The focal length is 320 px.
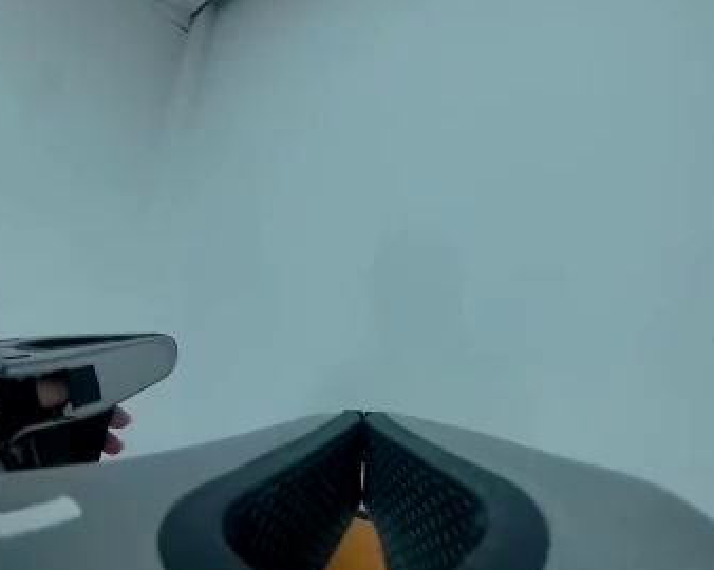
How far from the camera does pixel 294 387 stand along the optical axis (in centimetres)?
77.9

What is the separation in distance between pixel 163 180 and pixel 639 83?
1.510 meters

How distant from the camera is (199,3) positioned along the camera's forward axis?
116.5 cm

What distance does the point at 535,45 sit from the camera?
1.695 ft

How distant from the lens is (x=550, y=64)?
502mm

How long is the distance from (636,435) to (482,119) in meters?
0.666

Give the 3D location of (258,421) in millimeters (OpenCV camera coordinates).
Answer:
(-270, 376, 834)

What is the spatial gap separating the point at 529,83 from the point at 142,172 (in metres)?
1.373

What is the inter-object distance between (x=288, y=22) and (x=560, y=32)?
0.914m

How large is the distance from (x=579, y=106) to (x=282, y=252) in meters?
0.760

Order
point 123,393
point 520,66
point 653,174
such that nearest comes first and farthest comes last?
1. point 123,393
2. point 653,174
3. point 520,66

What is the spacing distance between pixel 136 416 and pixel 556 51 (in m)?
1.690

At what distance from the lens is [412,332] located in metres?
0.633

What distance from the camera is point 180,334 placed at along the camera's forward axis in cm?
104.8

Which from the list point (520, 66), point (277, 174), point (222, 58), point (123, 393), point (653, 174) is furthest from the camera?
point (222, 58)

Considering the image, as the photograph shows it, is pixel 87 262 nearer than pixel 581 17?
No

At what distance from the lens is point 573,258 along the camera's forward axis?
0.486m

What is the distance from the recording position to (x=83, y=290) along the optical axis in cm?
93.7

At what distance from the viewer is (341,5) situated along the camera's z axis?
0.802 meters

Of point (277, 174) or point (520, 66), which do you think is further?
point (277, 174)

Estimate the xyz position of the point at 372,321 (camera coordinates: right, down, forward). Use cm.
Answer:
(3.4, 8.0, 68.1)

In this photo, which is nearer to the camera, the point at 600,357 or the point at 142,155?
the point at 600,357

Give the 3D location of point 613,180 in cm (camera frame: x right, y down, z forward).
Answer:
(45.4, -17.9, 44.9)
